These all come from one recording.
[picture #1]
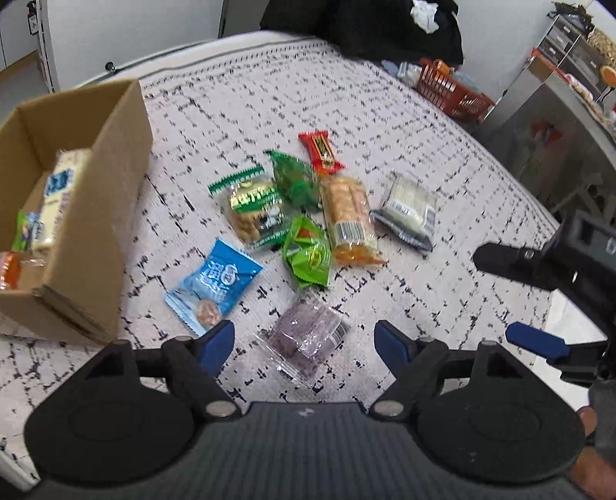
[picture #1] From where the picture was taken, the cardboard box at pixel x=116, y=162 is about 15 cm away.
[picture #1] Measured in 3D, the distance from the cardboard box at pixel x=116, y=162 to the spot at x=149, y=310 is 10 cm.
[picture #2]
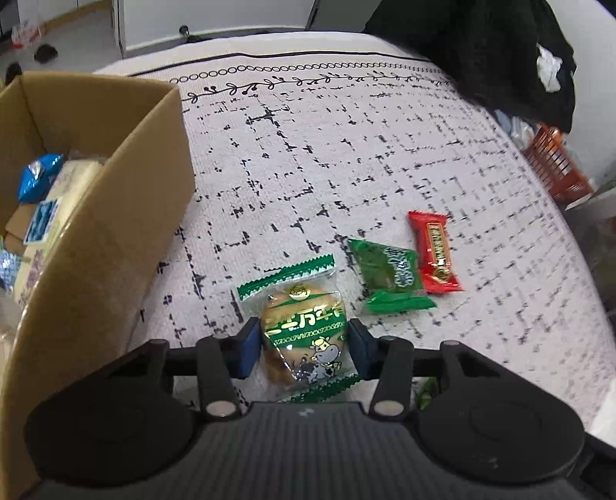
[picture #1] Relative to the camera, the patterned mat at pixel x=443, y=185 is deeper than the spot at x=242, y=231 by 10 cm.
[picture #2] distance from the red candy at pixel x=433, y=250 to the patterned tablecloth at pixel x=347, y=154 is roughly 11 cm
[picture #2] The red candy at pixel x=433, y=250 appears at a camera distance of 19 cm.
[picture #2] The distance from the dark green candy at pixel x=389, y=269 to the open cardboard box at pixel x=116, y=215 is 14 cm.
